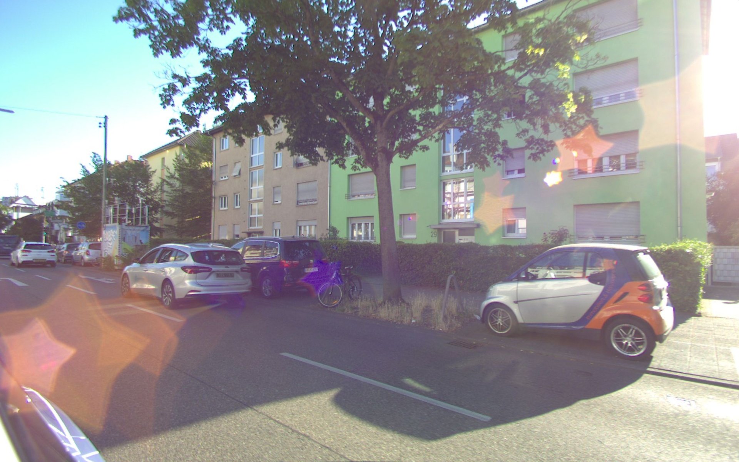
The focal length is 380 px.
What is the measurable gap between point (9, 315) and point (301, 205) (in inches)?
820

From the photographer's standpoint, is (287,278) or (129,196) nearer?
(287,278)

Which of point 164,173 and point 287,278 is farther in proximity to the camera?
point 164,173

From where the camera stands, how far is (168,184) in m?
38.3

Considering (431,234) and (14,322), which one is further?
(431,234)

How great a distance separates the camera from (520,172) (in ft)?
58.6

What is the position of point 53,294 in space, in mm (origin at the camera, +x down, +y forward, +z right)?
(1947, 11829, -9546)

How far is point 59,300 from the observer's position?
10459 mm

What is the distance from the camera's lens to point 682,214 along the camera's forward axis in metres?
13.7

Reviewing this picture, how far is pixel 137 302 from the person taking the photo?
9.63m

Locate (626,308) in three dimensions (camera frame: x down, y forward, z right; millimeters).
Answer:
(1054, 5257, 3594)

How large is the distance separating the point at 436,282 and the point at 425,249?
113cm

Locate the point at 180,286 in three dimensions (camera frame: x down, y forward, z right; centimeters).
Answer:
(114, 797, -380)

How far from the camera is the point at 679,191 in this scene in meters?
13.9

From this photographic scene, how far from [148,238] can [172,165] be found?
2578 centimetres

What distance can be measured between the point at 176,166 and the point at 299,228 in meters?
18.6

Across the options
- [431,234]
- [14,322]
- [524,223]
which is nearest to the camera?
[14,322]

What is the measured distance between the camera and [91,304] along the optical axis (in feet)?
32.1

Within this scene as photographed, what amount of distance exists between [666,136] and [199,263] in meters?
16.3

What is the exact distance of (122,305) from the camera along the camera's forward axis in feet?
33.3

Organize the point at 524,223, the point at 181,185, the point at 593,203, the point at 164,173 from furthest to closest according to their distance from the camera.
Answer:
the point at 164,173, the point at 181,185, the point at 524,223, the point at 593,203

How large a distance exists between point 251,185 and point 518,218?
23.2 meters

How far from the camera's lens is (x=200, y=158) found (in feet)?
145
